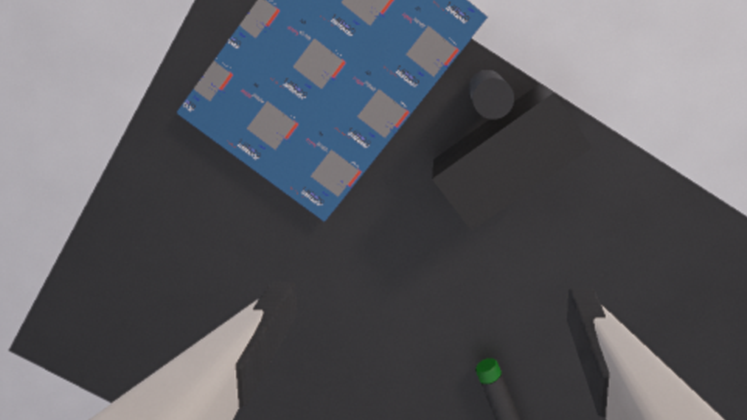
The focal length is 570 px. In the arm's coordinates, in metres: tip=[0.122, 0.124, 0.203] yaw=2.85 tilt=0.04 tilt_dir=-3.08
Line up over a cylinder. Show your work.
Cylinder: at (491, 94)
Spot straight below the gripper: (439, 107)
Error right in the picture ~ 0.033 m
Error up in the picture ~ 0.018 m
Picture right, in the arm's axes = (cos(yaw), sin(yaw)) = (cos(2.85), sin(2.85)) = (-0.958, 0.287)
Picture up, in the arm's axes = (-sin(yaw), cos(yaw)) = (-0.287, -0.958)
Move = error right * picture right + error up * picture up = 0.033 * (-0.958, 0.287) + 0.018 * (-0.287, -0.958) = (-0.037, -0.008) m
Goal = tip + move = (0.122, 0.124) + (-0.037, -0.008) = (0.085, 0.116) m
Distance to move = sqrt((-0.037)**2 + (-0.008)**2) = 0.038 m
Already lined up (within 0.02 m)? 0.038 >= 0.02, so no
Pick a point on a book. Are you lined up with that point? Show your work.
Book: at (331, 58)
Spot straight below the gripper: (439, 107)
Error right in the picture ~ -0.077 m
Error up in the picture ~ 0.037 m
Picture right, in the arm's axes = (cos(yaw), sin(yaw)) = (cos(2.85), sin(2.85)) = (-0.958, 0.287)
Picture up, in the arm's axes = (-sin(yaw), cos(yaw)) = (-0.287, -0.958)
Move = error right * picture right + error up * picture up = -0.077 * (-0.958, 0.287) + 0.037 * (-0.287, -0.958) = (0.063, -0.058) m
Goal = tip + move = (0.122, 0.124) + (0.063, -0.058) = (0.185, 0.066) m
Distance to move = sqrt(0.063**2 + (-0.058)**2) = 0.086 m
Lined up (within 0.02 m)? 0.086 >= 0.02, so no
